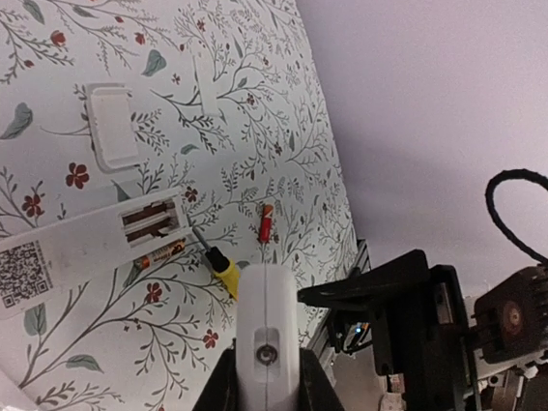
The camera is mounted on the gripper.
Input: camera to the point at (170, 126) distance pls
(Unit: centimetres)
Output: 25.3
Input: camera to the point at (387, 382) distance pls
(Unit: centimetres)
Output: 85.0
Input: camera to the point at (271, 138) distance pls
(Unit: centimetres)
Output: 40.6
